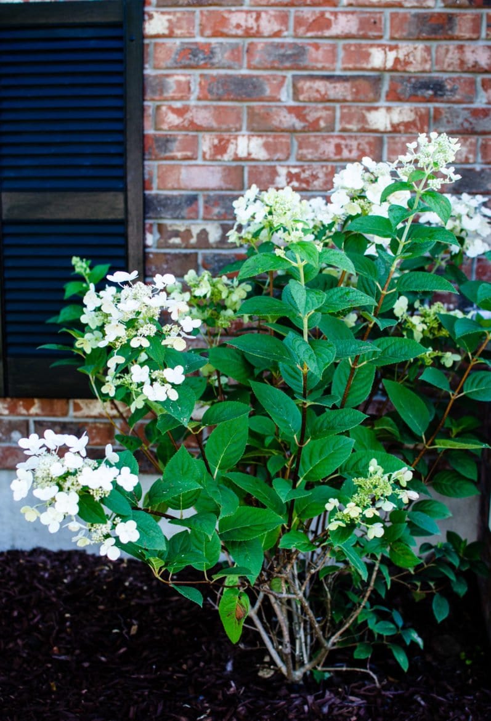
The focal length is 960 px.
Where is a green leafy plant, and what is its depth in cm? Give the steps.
Location: (292, 411)
Edge pixels: (185, 593), (453, 143)
Size in pixels = √((453 − 185)² + (593 − 143)²) = 524 px
Physical size ≈ 93.7 cm
Distance = focal length × physical size ÷ size in pixels = 960 × 93.7 ÷ 524 = 171.7 cm
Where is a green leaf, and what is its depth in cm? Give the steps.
Location: (248, 524)
Edge pixels: (219, 530), (280, 516)
Size in pixels = √((280 − 219)² + (530 − 516)²) = 63 px
Physical size ≈ 10.1 cm
Distance = focal length × physical size ÷ size in pixels = 960 × 10.1 ÷ 63 = 153.9 cm
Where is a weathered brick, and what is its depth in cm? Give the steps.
Location: (337, 88)
Edge pixels: (292, 88), (381, 88)
Size in pixels = 381 − 292 = 89 px
Physical size ≈ 20.8 cm
Distance = focal length × physical size ÷ size in pixels = 960 × 20.8 ÷ 89 = 224.4 cm
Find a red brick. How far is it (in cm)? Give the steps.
Location: (337, 24)
Edge pixels: (293, 23), (383, 24)
Size in pixels = √((383 − 293)² + (24 − 23)²) = 90 px
Physical size ≈ 20.9 cm
Distance = focal length × physical size ÷ size in pixels = 960 × 20.9 ÷ 90 = 222.9 cm
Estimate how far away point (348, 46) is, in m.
2.245
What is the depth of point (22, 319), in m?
2.395
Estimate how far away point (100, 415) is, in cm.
241.9
